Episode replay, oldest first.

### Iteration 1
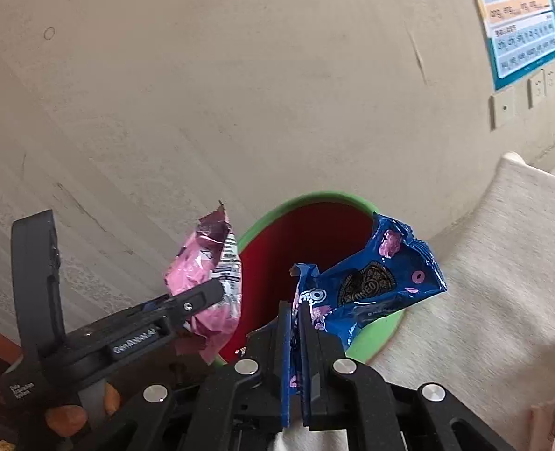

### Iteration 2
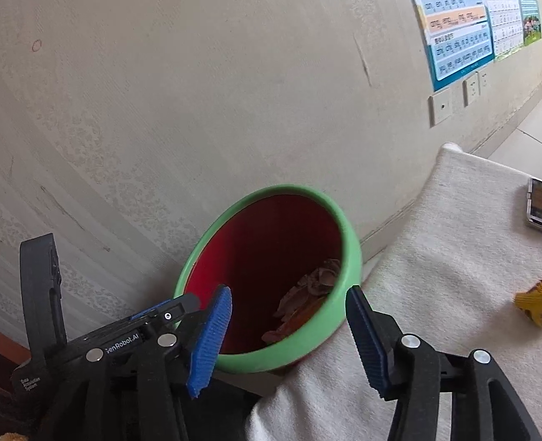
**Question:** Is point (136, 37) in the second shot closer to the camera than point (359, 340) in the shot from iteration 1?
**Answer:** nope

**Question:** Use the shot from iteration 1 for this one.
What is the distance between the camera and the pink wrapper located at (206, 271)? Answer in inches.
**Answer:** ~9.3 inches

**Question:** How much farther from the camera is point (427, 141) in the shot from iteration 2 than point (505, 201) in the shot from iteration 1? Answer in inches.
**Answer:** 12.5 inches

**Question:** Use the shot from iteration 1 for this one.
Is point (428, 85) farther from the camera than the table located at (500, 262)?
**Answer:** yep

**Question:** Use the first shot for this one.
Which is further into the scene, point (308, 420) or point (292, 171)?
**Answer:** point (292, 171)

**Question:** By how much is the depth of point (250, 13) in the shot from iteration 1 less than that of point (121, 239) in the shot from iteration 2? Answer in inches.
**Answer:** 5.0 inches

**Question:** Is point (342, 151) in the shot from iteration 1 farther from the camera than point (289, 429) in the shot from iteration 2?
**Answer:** yep

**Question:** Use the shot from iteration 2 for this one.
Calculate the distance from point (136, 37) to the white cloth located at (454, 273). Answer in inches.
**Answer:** ~18.8 inches

